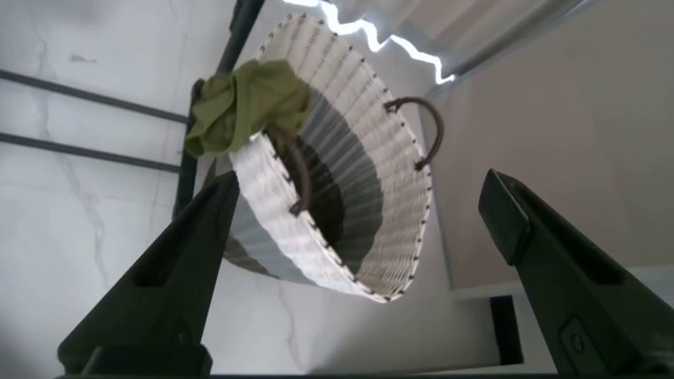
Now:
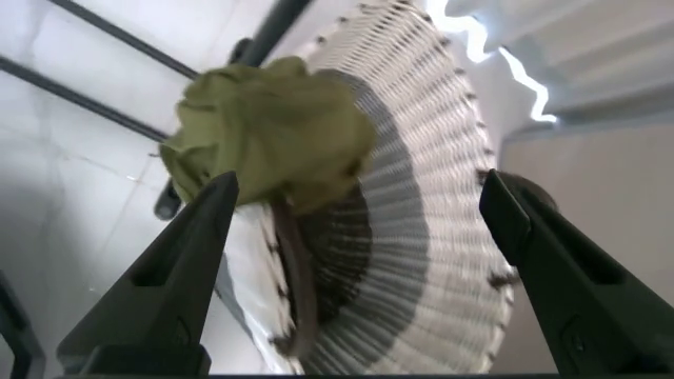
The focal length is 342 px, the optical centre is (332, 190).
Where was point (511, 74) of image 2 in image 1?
[408, 54]
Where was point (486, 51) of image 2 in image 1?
[380, 41]
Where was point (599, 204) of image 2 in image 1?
[497, 122]
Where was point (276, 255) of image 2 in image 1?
[278, 159]
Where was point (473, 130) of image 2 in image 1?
[372, 80]
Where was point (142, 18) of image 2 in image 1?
[119, 85]
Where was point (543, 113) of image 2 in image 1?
[442, 77]
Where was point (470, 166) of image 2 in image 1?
[379, 104]
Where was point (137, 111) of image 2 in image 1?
[137, 152]
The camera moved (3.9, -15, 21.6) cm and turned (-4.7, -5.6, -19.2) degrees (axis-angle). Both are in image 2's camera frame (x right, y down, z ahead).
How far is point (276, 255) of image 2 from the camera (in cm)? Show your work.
Same point in image 1: (278, 159)
Lens distortion: small
With the camera's turn undone = (278, 159) rotated by (4.7, 5.6, 19.2) degrees = (329, 121)
Disparity in y = 121 − 255 = -134 px
Pixels from centre = 121 − 190 = -69 px
Depth = (focal length × move down − pixels from centre × move ahead) / disparity = (342 × (-15) − (-69) × 21.6) / (-134) = (-5130 − (-1490.4)) / (-134) = -3639.6 / (-134) = 27.2 cm
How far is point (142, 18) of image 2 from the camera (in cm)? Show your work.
Same point in image 1: (119, 85)
Lens distortion: small
With the camera's turn undone = (119, 85) rotated by (4.7, 5.6, 19.2) degrees = (205, 1)
Disparity in x = 205 − 142 = 63 px
Pixels from centre = 205 − 332 = -127 px
Depth = (focal length × move right − pixels from centre × move ahead) / disparity = (342 × 3.9 − (-127) × 21.6) / 63 = (1333.8 − (-2743.2)) / 63 = 4077 / 63 = 64.7 cm
